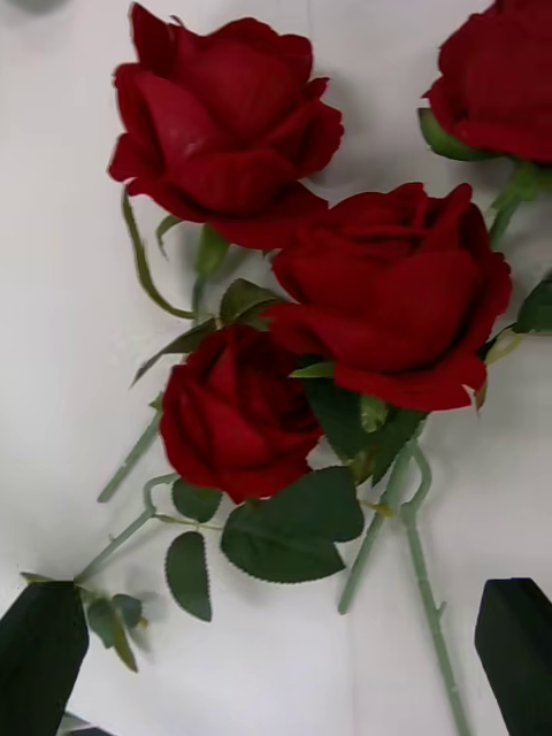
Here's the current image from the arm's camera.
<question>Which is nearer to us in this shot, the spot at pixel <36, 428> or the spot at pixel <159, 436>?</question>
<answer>the spot at pixel <159, 436></answer>
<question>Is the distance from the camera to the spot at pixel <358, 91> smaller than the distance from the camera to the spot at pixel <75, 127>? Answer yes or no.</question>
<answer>yes</answer>
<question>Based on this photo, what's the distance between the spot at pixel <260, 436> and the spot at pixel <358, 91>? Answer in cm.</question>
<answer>15.0 cm</answer>
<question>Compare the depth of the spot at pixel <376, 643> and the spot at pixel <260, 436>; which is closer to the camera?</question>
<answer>the spot at pixel <260, 436></answer>
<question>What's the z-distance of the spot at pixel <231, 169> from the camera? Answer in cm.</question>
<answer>16.4 cm</answer>
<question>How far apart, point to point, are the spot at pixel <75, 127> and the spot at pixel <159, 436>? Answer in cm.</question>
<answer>19.1 cm</answer>
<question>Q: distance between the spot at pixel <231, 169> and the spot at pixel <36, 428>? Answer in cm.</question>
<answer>27.8 cm</answer>
